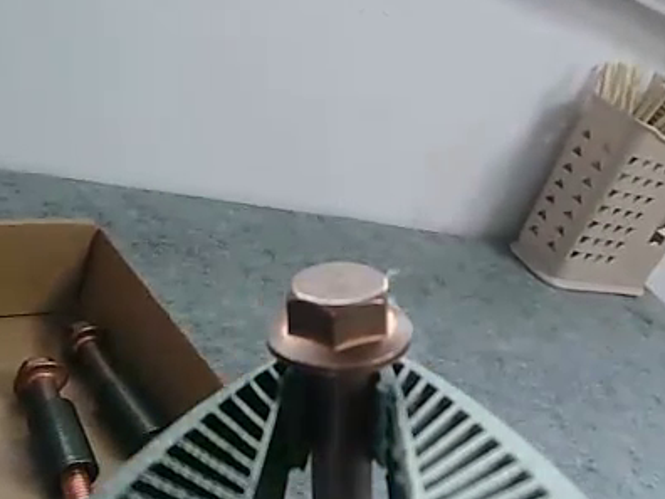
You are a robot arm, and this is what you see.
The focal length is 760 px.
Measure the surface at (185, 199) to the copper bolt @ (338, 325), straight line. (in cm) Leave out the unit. 43
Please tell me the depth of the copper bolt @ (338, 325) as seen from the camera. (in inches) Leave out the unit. 4
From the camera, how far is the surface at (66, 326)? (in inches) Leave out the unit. 14
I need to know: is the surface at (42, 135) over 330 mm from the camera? yes
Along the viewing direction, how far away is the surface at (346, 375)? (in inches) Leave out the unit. 4
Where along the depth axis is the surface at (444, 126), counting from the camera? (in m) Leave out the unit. 0.57
